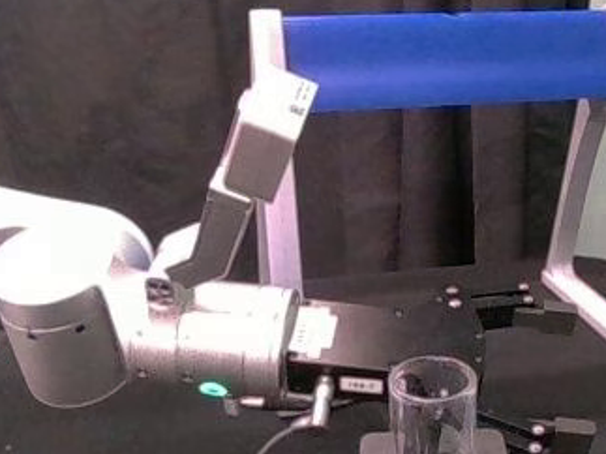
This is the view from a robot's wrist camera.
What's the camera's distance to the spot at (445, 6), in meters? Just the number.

1.004

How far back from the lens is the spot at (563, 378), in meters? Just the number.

0.551

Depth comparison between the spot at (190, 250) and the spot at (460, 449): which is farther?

spot at (190, 250)

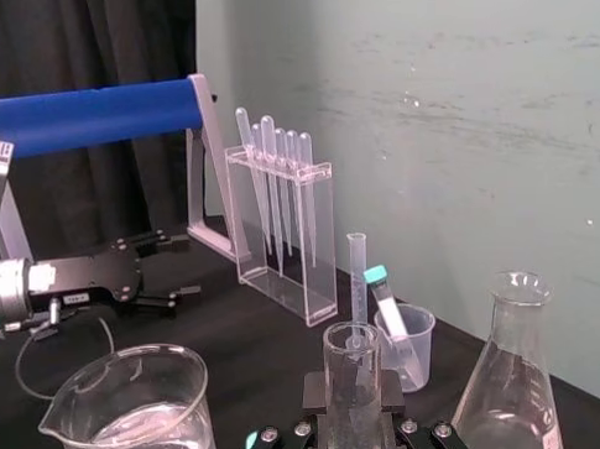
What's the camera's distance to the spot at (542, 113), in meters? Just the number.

0.658

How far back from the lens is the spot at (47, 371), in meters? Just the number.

0.533

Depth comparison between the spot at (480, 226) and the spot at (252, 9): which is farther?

spot at (252, 9)

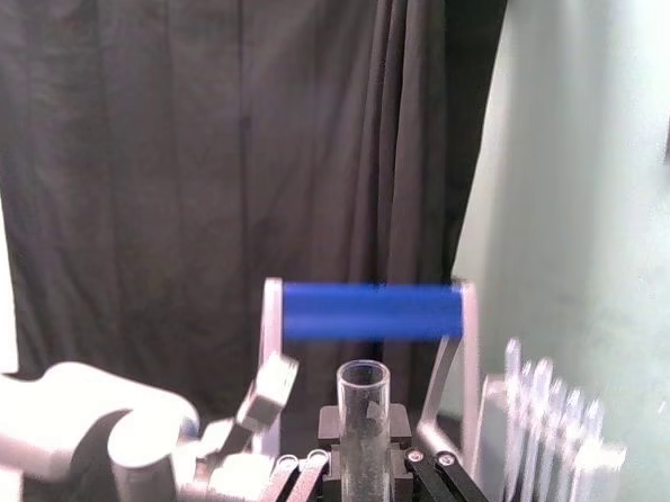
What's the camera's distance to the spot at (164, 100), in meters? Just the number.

1.186

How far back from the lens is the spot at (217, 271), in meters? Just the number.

1.237

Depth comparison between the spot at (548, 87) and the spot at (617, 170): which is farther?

spot at (548, 87)

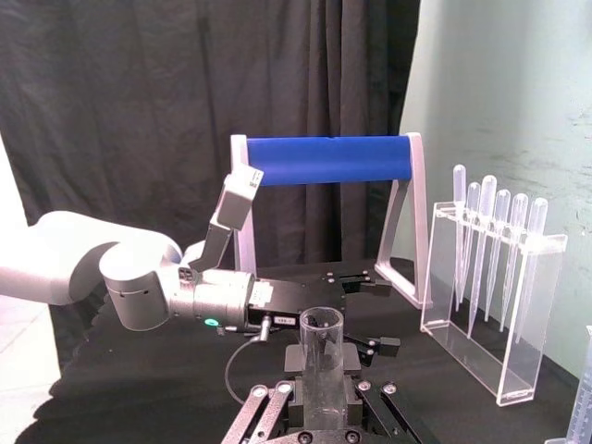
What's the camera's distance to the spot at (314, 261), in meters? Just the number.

1.089

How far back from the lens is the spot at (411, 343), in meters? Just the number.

0.499

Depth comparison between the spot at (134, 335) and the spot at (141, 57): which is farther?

spot at (141, 57)

